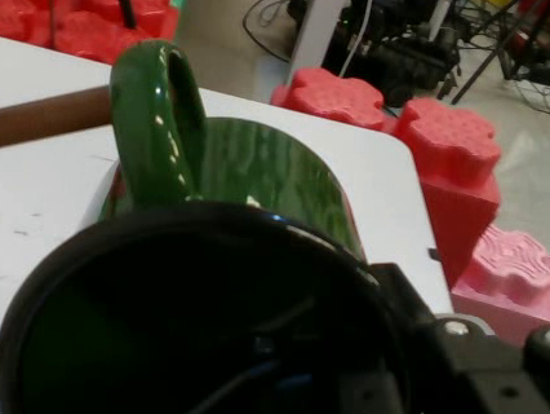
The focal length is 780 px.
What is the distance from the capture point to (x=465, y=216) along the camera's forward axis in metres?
0.99

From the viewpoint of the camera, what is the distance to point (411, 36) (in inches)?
85.73

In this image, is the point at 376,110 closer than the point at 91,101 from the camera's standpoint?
No

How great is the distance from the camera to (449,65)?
2.18m

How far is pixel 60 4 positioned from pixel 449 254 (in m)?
0.62

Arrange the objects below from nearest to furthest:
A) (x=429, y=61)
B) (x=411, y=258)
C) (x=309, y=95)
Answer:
(x=411, y=258)
(x=309, y=95)
(x=429, y=61)

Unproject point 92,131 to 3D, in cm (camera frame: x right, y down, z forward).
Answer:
(-16.5, -6.8, 69.5)

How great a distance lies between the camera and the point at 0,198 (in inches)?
23.25

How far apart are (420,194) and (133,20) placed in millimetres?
455

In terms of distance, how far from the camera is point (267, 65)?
2205 mm

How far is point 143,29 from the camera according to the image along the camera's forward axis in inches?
42.07

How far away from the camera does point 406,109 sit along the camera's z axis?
3.341ft

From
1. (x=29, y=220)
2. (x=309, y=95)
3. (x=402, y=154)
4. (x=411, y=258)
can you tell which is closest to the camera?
(x=29, y=220)

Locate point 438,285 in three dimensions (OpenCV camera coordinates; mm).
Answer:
(134, 64, 659)

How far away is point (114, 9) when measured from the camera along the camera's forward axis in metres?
1.03

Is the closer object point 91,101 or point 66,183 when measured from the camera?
point 91,101

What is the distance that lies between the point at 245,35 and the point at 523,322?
4.824ft

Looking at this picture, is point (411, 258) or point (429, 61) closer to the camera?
point (411, 258)

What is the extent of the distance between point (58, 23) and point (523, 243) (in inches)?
27.91

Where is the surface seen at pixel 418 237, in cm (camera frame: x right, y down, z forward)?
(12.8, 2.7, 70.8)

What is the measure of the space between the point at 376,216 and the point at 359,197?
0.095ft

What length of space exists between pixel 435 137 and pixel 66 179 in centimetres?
50.2

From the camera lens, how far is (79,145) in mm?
673
